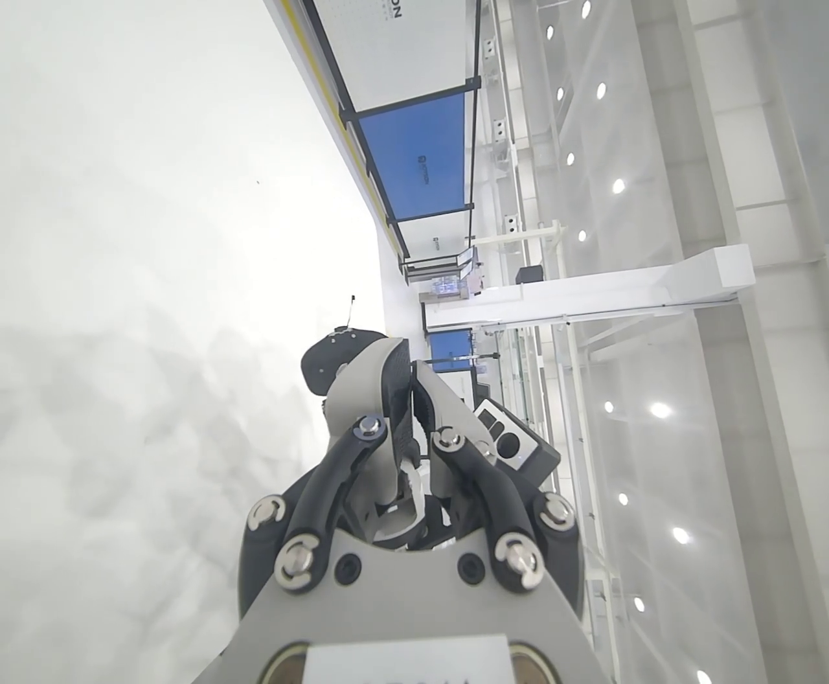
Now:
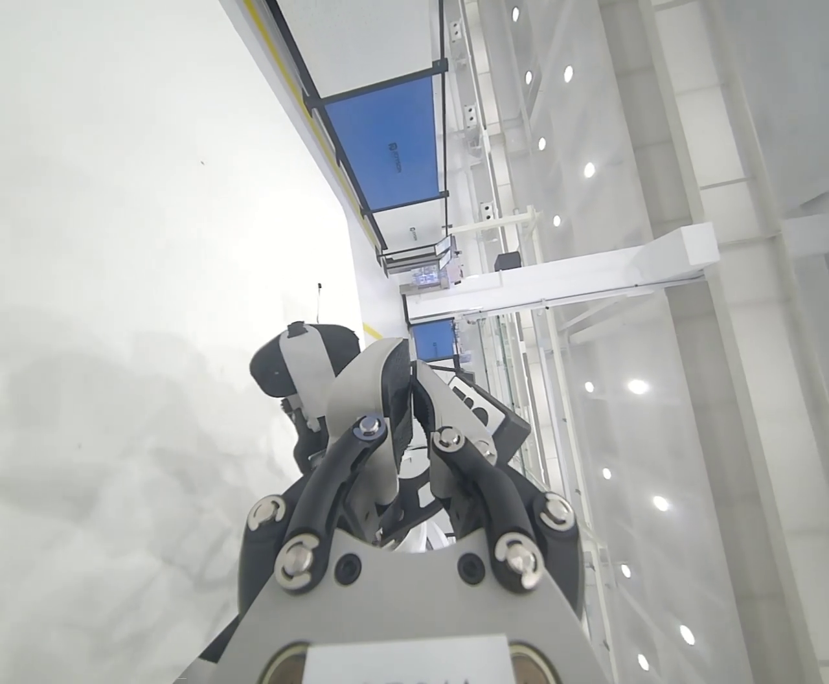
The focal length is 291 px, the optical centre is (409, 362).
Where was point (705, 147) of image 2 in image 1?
[741, 168]
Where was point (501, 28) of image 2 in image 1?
[535, 46]
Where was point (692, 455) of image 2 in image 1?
[715, 486]
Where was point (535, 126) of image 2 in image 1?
[564, 142]
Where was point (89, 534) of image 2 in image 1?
[142, 527]
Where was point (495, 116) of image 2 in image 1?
[524, 131]
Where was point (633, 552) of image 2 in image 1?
[647, 584]
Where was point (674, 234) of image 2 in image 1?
[706, 254]
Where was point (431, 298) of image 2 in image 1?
[450, 307]
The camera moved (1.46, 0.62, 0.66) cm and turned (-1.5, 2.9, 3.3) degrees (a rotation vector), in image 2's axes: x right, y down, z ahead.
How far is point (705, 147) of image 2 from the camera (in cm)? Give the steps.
In image 1: (741, 168)
Lens distortion: too large to triangulate
Estimated depth ≈ 262.1 cm
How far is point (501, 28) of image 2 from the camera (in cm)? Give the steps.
In image 1: (535, 46)
Lens distortion: small
With the camera's turn undone = (535, 46) rotated by (1.5, -2.9, -3.3) degrees = (503, 29)
Parallax in x = 503 - 501 = 2 px, too small to triangulate
Estimated depth ≈ 412.7 cm
